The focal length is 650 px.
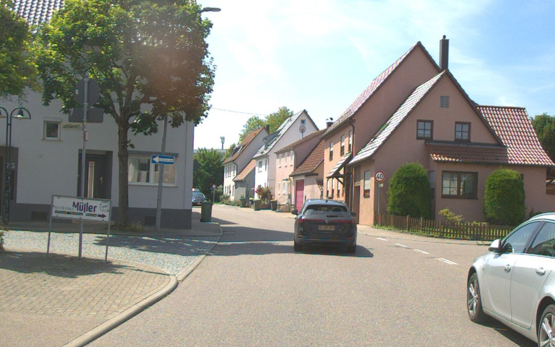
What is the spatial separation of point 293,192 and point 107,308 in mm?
53096

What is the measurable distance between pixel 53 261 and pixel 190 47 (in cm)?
953

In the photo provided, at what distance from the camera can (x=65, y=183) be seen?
80.0 ft

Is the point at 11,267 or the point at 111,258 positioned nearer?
the point at 11,267

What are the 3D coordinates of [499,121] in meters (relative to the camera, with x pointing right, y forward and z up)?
(12.52, 36.75, 2.76)

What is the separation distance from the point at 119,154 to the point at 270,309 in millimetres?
16980

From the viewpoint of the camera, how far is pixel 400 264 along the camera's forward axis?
1591 centimetres

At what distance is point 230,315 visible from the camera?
8796 millimetres

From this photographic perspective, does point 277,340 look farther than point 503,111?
No

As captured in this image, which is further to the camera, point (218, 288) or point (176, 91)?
point (176, 91)

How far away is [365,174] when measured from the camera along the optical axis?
36956 millimetres

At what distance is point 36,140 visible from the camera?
24.2 m

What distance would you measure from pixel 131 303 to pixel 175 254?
7769mm

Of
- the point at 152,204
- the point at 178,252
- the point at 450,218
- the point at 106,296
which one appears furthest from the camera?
the point at 450,218

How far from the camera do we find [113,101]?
70.7 feet

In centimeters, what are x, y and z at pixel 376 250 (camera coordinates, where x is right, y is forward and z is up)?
(298, 1958, -223)

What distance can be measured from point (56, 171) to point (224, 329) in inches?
721

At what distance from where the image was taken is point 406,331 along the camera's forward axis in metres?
7.70

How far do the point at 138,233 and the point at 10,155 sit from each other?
6018 millimetres

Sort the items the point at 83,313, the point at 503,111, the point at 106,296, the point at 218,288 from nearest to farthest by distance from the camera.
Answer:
the point at 83,313 → the point at 106,296 → the point at 218,288 → the point at 503,111

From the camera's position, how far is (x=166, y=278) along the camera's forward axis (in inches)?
481

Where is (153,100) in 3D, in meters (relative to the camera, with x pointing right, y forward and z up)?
(-4.82, 25.50, 2.67)

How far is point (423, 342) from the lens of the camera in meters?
7.16
